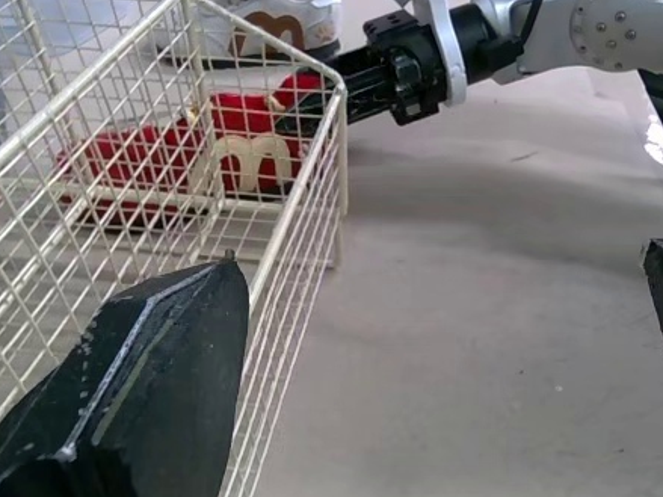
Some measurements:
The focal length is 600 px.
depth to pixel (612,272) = 30.9 centimeters.
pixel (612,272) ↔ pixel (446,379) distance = 11.9 centimeters.
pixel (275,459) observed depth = 24.2 centimeters.
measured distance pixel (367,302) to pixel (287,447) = 8.8 centimeters.
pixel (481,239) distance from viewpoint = 33.7 centimeters.
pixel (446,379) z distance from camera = 26.6 centimeters.
